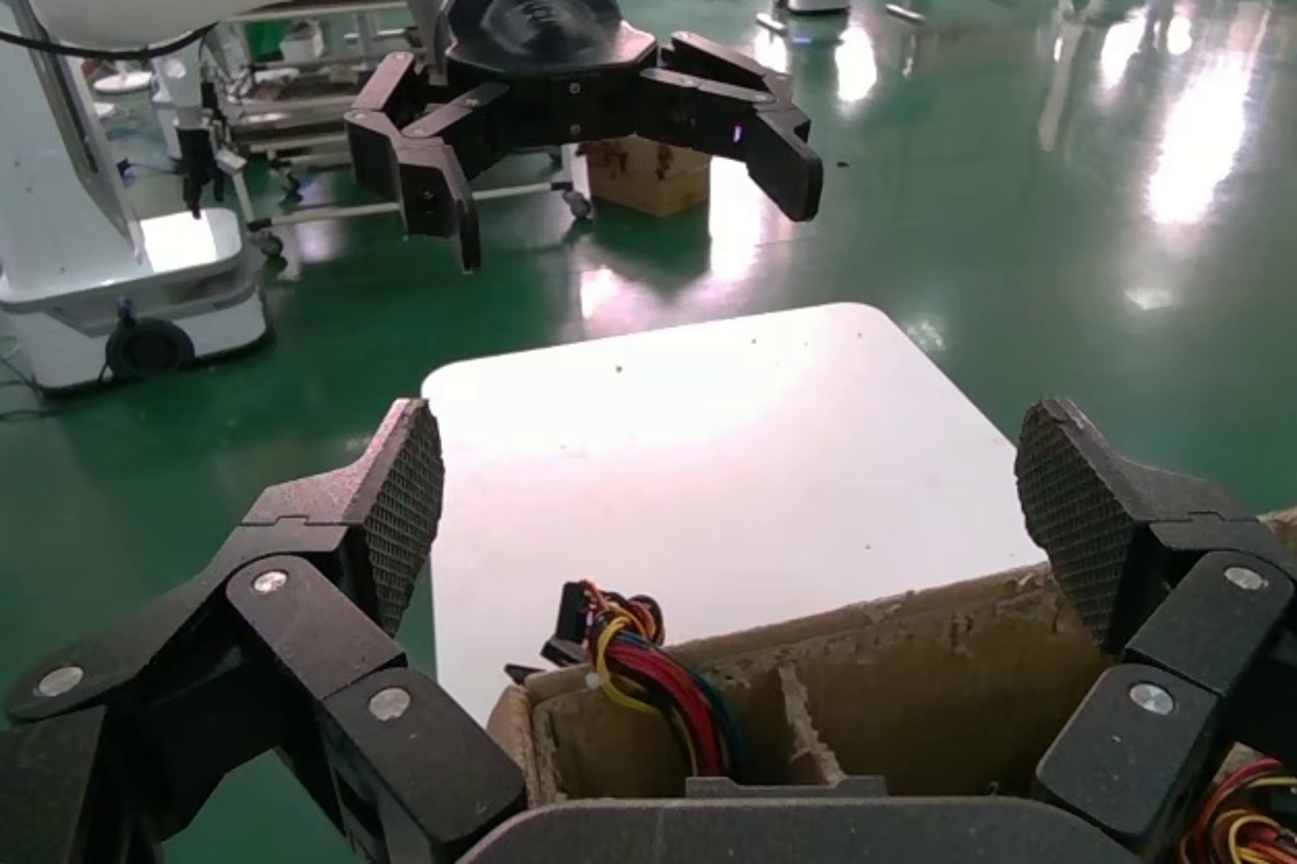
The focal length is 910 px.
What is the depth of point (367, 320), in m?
2.627
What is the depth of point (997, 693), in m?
0.435
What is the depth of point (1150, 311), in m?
2.503
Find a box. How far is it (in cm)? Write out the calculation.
Position in the image: (649, 175)
Endpoints: (590, 162), (709, 191)
Span in the image = sqrt((709 - 590)^2 + (191 - 162)^2) = 122 px
Actual span: about 47.4 cm
Depth = focal length * actual span / span in the image = 910 * 47.4 / 122 = 353.6 cm
